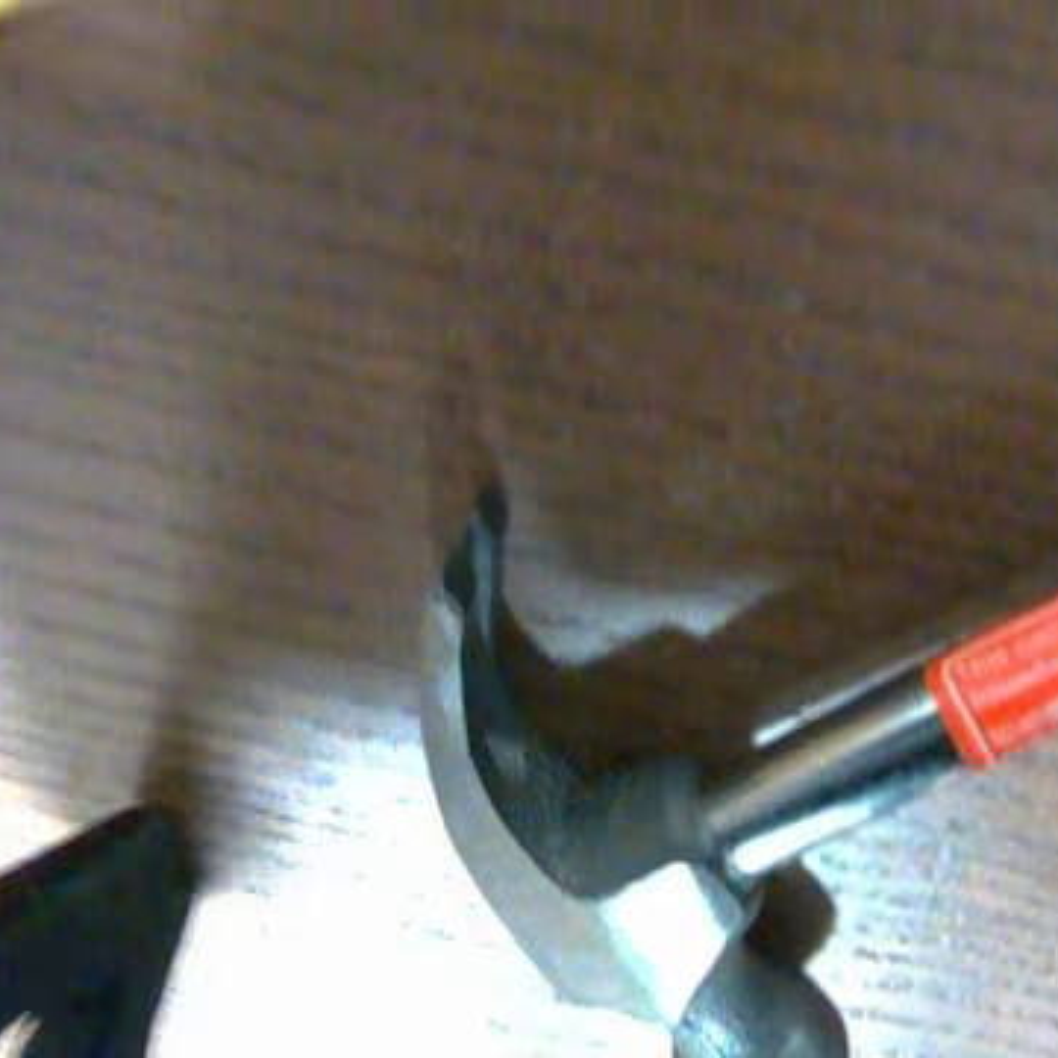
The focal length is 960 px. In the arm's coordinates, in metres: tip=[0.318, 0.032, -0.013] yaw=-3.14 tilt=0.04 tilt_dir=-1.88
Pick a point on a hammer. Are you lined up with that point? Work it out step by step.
Hammer: pixel (662, 809)
Spot straight below the gripper: (628, 868)
Gap right in the image ~ 0.002 m
Gap up in the image ~ 0.015 m
Image right, in the arm's axes = (cos(yaw), sin(yaw)) = (cos(-3.14), sin(-3.14)) = (-1.000, -0.002)
Image up, in the arm's axes = (-sin(yaw), cos(yaw)) = (0.002, -1.000)
Move = gap right * image right + gap up * image up = 0.002 * (-1.000, -0.002) + 0.015 * (0.002, -1.000) = (-0.002, -0.015) m
Goal = tip + move = (0.318, 0.032) + (-0.002, -0.015) = (0.316, 0.017) m
Length of the move = sqrt((-0.002)**2 + (-0.015)**2) = 0.015 m
Lined up (within 0.02 m)? 0.015 < 0.02, so yes
